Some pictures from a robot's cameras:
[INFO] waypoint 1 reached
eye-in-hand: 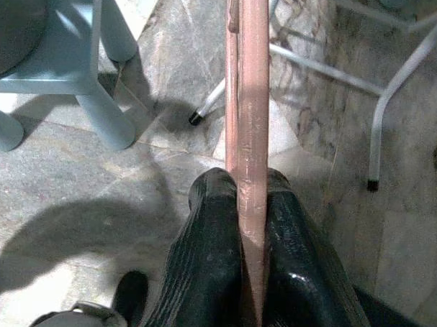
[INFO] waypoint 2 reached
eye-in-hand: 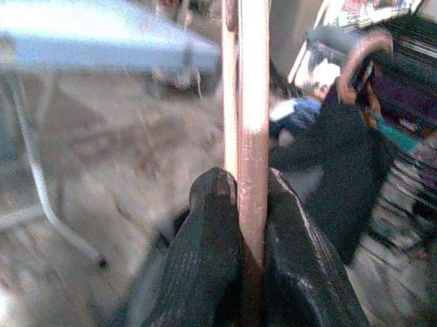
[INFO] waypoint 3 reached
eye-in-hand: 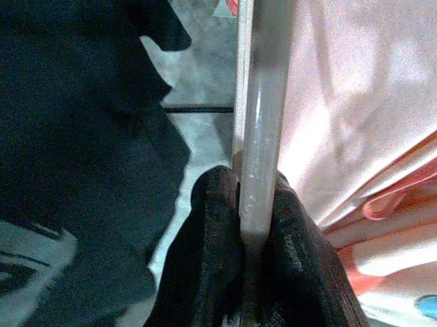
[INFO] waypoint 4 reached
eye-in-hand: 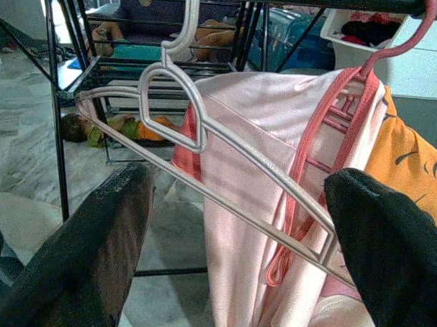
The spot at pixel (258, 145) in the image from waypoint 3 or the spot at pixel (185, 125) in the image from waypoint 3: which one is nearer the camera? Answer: the spot at pixel (258, 145) in the image from waypoint 3
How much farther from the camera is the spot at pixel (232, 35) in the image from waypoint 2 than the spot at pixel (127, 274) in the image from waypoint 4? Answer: 2.9 cm
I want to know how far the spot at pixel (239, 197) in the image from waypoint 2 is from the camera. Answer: about 6.8 cm
